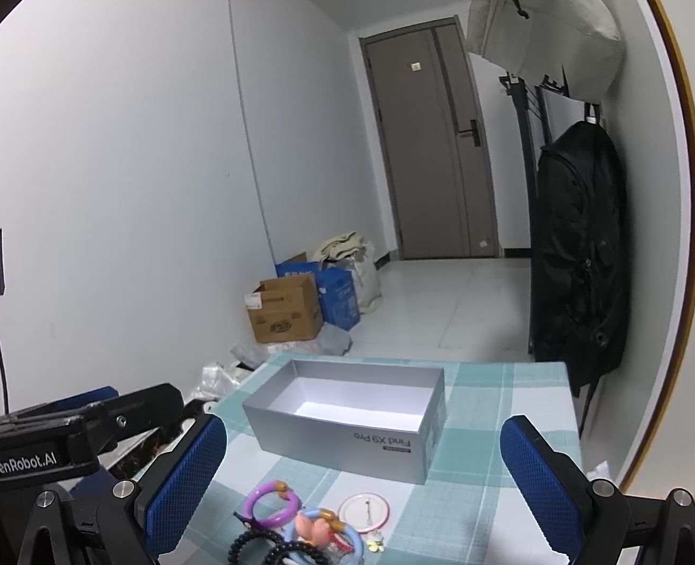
estimated depth of point (x=561, y=476)	6 cm
camera depth of point (x=322, y=94)	193 cm
depth reading for point (x=576, y=280)	40 cm
range to point (x=418, y=287)	202 cm
point (x=352, y=453) distance from lens	25 cm
point (x=316, y=541) distance from viewpoint	18 cm
depth reading for point (x=442, y=313)	158 cm
